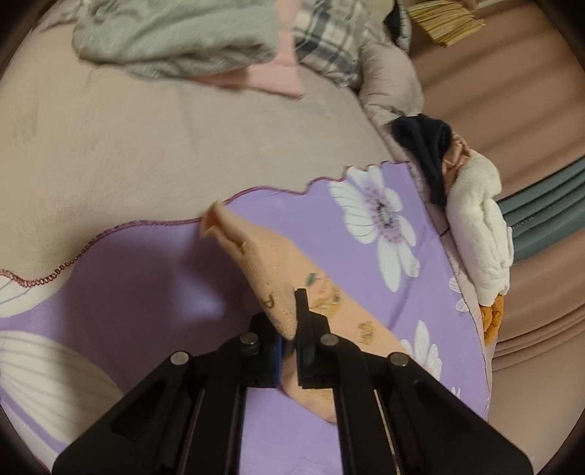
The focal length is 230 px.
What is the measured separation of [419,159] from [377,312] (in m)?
0.467

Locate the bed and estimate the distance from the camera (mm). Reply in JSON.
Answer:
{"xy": [145, 153], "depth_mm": 124}

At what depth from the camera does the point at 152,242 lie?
0.111 metres

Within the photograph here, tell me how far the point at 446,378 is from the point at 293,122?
598 mm

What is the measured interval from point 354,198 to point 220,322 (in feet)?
0.766

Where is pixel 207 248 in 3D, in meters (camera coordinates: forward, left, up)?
(0.133, 0.054, -0.006)

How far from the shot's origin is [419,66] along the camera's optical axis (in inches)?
34.94

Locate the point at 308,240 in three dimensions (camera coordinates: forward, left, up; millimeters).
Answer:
(199, -13, -1)

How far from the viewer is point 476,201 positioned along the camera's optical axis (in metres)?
0.404

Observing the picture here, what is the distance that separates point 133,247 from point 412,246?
42.7cm

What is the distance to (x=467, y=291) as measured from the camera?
49.5 centimetres

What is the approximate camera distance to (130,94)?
124mm

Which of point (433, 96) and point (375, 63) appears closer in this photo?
point (375, 63)

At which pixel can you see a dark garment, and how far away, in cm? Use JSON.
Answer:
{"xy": [423, 147], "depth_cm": 47.6}

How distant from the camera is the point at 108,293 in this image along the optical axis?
0.276 feet

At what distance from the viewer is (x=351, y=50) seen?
40.6cm

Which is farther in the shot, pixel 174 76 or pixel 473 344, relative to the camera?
pixel 473 344

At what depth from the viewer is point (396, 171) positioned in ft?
1.645

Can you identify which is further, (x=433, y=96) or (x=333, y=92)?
(x=433, y=96)
